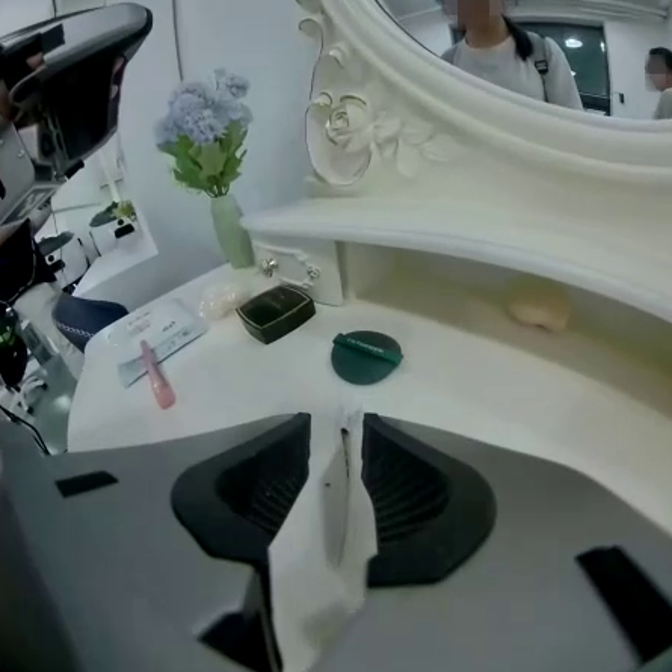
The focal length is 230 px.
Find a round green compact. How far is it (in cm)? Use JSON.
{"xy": [364, 354], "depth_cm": 17.2}
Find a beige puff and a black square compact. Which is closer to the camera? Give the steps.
Beige puff: pixel (542, 313), depth ≈ 16.4 cm
Black square compact: pixel (275, 313), depth ≈ 21.7 cm
Compare the depths: 16.4 < 21.7
Closer to the camera: beige puff
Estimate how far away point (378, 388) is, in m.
0.154
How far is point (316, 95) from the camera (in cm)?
24.5
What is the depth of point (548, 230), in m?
0.137
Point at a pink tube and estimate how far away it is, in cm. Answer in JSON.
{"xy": [159, 373], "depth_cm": 17.5}
